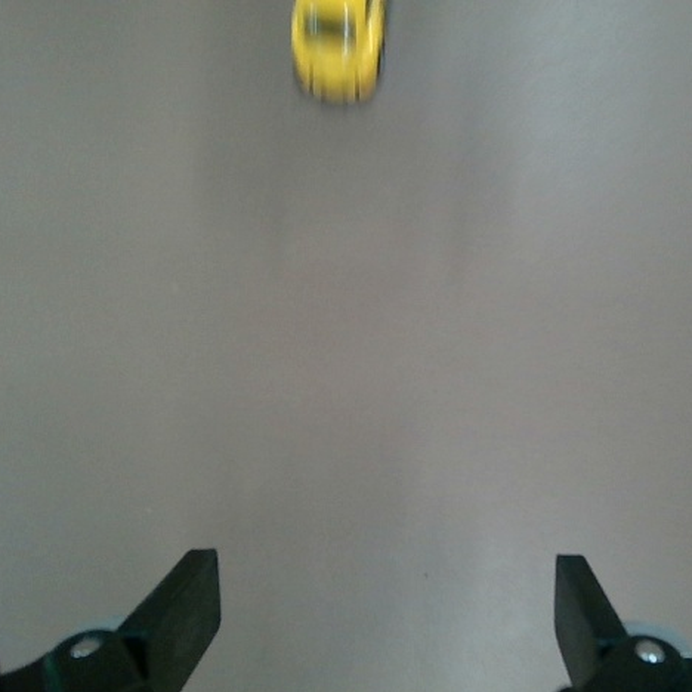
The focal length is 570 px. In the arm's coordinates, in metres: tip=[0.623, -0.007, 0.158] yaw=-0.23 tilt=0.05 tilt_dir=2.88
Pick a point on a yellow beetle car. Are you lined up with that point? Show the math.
Yellow beetle car: at (339, 36)
Where the gripper would land: (422, 430)
Error right in the picture ≈ -0.037 m
Error up in the picture ≈ 0.205 m
Picture right, in the arm's axes = (cos(yaw), sin(yaw)) = (cos(-0.23), sin(-0.23)) = (0.974, -0.228)
Picture up, in the arm's axes = (-sin(yaw), cos(yaw)) = (0.228, 0.974)
Move = error right * picture right + error up * picture up = -0.037 * (0.974, -0.228) + 0.205 * (0.228, 0.974) = (0.011, 0.208) m
Target = tip + move = (0.623, -0.007) + (0.011, 0.208) = (0.634, 0.201) m
Distance to move = sqrt(0.011^2 + 0.208^2) = 0.208 m
Lined up (within 0.02 m)? 0.208 >= 0.02, so no
